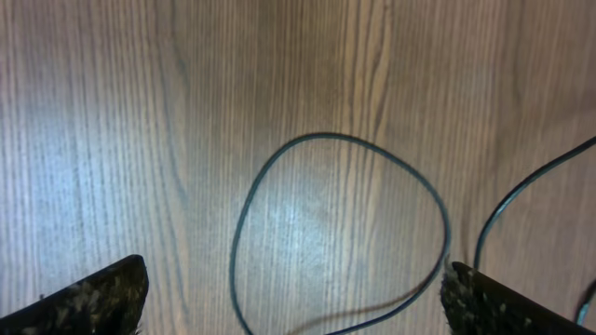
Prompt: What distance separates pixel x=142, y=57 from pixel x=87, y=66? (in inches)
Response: They're about 1.7 inches apart.

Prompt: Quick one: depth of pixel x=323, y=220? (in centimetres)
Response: Roughly 26.4 centimetres.

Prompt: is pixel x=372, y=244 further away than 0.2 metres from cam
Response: Yes.

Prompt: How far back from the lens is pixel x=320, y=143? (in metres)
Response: Pixel x=320, y=143 sits about 0.254 metres away.

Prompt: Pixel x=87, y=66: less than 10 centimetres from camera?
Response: No.

